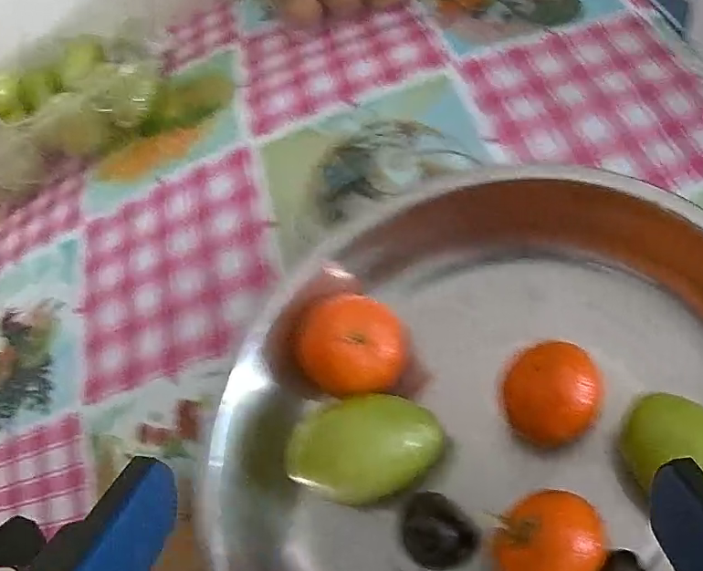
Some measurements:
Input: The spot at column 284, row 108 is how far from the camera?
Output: 0.315 meters
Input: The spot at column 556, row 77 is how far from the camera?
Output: 0.269 meters
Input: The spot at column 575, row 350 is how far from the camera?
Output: 0.177 meters
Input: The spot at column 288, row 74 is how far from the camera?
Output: 0.332 meters
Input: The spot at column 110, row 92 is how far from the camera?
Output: 0.314 meters
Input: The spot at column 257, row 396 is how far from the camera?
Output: 0.213 meters
